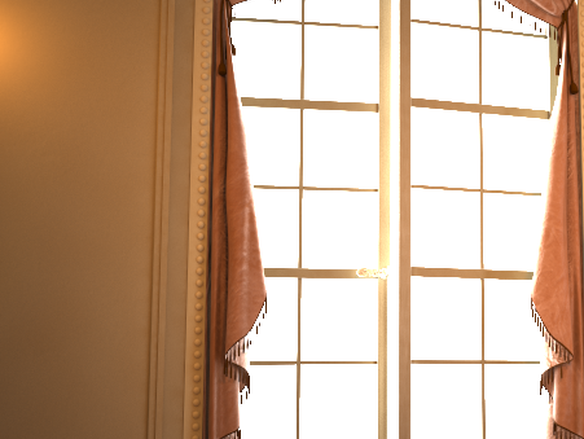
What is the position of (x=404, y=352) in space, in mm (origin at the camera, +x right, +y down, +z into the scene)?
(392, 468, 4020)

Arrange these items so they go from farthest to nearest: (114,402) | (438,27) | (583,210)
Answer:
1. (438,27)
2. (583,210)
3. (114,402)

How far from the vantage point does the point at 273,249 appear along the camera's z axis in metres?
4.19

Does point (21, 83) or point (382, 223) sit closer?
point (21, 83)

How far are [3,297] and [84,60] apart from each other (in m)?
0.80

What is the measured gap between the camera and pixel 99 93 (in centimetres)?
387

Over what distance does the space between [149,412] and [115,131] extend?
912mm

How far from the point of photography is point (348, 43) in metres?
4.32

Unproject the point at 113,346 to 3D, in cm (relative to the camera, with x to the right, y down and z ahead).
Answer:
(-56, 40, 377)

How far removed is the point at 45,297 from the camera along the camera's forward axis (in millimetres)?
3721

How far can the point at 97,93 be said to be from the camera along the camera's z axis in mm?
3872

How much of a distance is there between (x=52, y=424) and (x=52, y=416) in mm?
24

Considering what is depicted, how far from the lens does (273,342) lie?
13.6ft

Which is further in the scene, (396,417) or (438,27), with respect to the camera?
(438,27)

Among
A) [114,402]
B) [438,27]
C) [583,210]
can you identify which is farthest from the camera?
[438,27]

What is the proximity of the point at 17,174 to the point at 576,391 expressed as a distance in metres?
1.95

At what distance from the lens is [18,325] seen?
12.1 ft

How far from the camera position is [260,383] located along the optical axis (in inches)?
162

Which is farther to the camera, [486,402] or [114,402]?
[486,402]

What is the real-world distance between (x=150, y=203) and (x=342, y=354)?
87 cm

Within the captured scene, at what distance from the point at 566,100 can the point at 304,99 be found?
3.15 ft

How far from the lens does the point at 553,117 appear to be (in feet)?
13.2

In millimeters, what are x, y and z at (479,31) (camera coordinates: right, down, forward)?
(703, -710, 4291)
